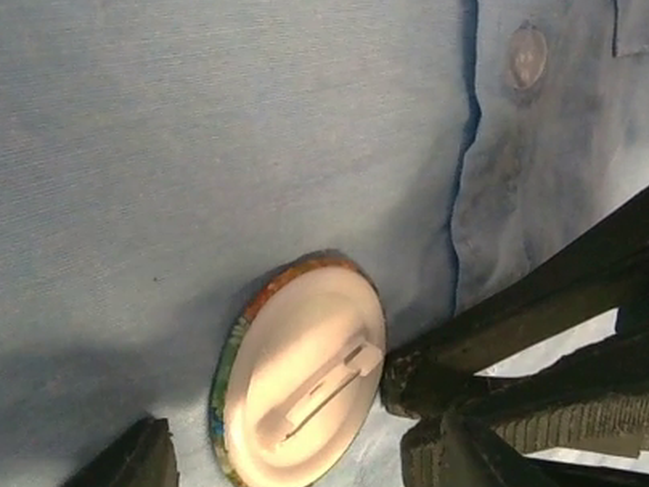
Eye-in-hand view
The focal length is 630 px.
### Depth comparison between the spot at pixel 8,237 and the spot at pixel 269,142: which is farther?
The spot at pixel 269,142.

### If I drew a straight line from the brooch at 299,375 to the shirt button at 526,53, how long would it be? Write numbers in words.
Eight centimetres.

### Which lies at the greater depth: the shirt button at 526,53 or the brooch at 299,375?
The shirt button.

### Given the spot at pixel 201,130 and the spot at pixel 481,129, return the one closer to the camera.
The spot at pixel 201,130.

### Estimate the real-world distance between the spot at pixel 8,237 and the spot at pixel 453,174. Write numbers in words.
Nine centimetres.

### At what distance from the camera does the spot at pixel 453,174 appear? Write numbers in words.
Thirteen centimetres.

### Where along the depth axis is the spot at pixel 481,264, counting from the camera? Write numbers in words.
Fifteen centimetres.

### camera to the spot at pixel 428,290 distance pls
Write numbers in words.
Thirteen centimetres.

